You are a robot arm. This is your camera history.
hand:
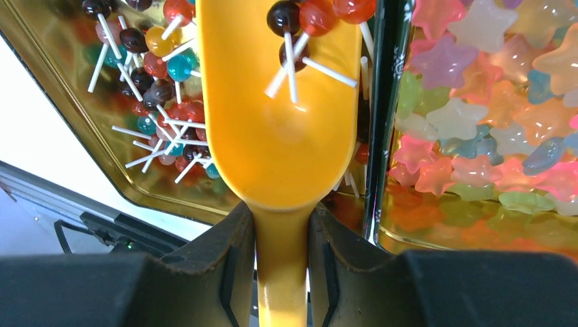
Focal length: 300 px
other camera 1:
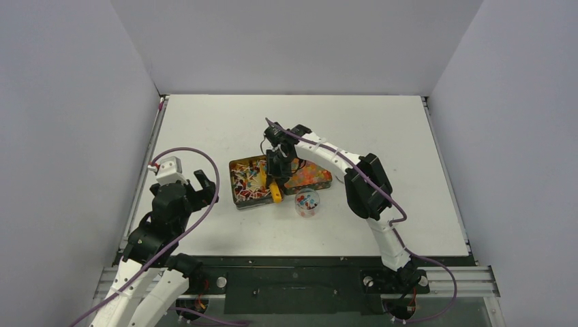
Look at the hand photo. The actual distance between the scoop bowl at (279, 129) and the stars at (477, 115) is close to 8.0 centimeters.
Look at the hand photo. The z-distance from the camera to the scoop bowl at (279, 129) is 13.0 centimeters.
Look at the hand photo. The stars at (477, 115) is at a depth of 11.7 centimeters.
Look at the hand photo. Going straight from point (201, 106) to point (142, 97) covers 4.1 centimeters.
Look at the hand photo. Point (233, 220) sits 10.5 centimeters from the camera.
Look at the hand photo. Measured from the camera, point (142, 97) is 18.5 centimeters away.
